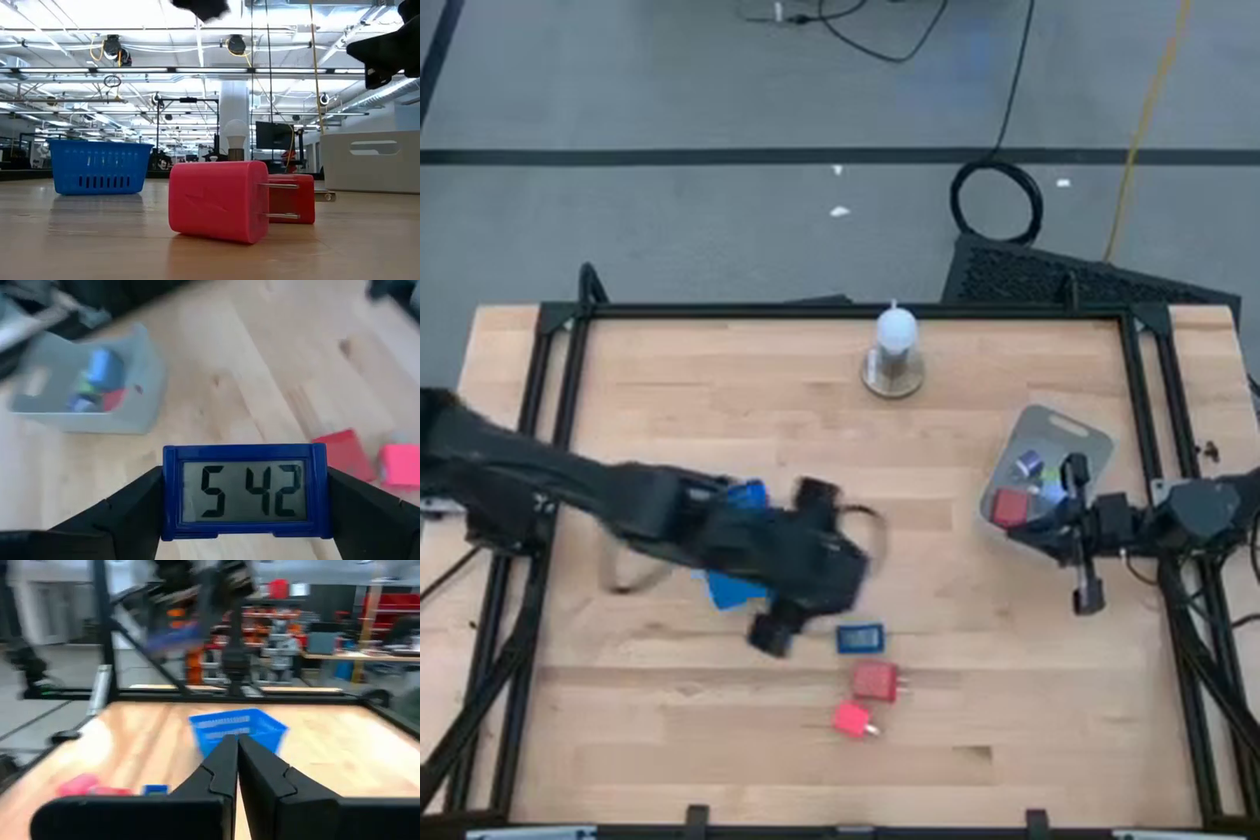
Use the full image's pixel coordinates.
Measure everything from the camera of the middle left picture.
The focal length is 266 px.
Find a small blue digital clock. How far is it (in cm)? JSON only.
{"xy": [244, 492], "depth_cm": 9.2}
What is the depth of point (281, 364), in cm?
37.7
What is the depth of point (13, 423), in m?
0.49
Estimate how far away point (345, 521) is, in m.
0.09
